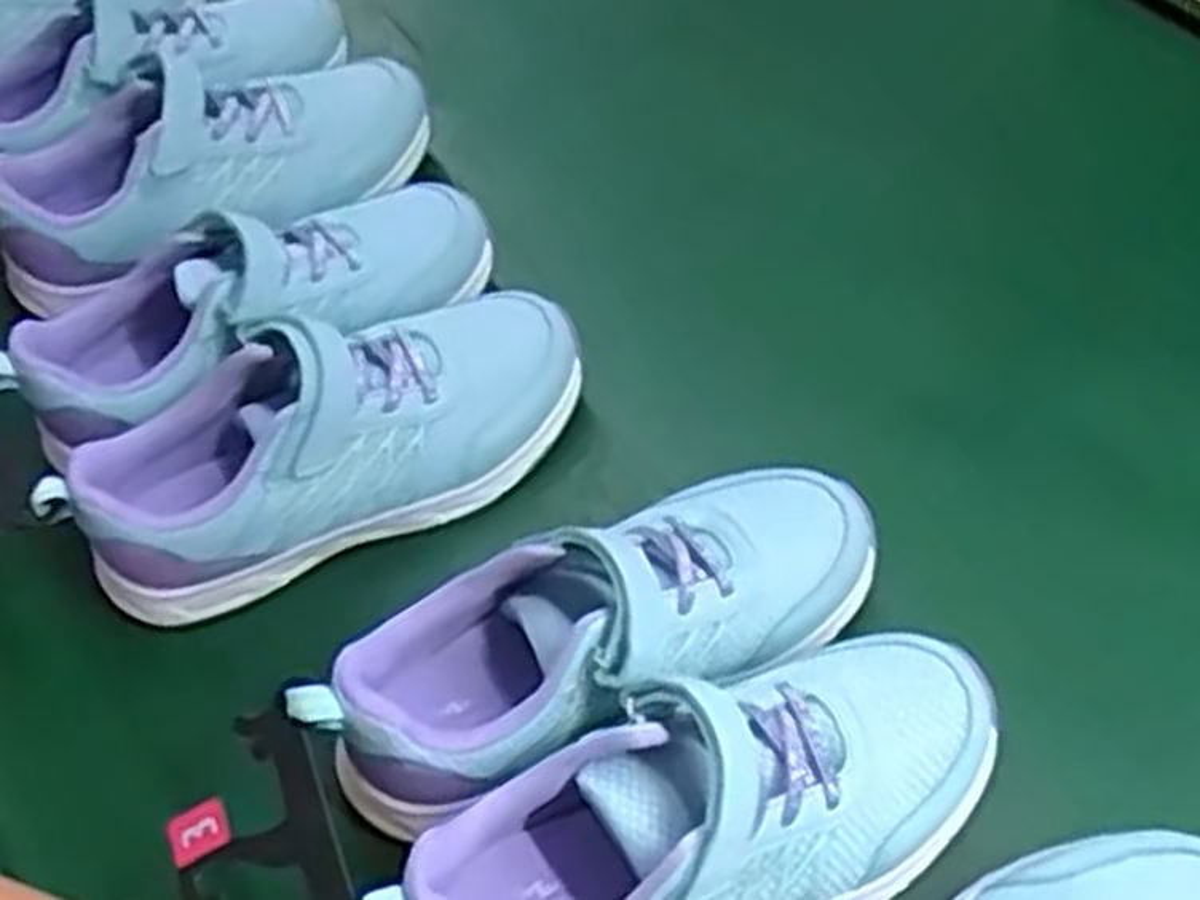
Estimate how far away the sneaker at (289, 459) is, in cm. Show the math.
Edges: (83, 532), (575, 333)
Actual size across the line of sight ≈ 23.9 cm
Size in pixels = √((575 − 83)² + (532 − 333)²) = 531 px
Focal length ≈ 1260 px
Depth = focal length × actual size ÷ size in pixels = 1260 × 23.9 ÷ 531 = 56.7 cm
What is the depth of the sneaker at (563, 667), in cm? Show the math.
Edges: (335, 758), (866, 505)
Actual size across the line of sight ≈ 23.6 cm
Size in pixels = √((866 − 335)² + (758 − 505)²) = 588 px
Depth = focal length × actual size ÷ size in pixels = 1260 × 23.6 ÷ 588 = 50.6 cm
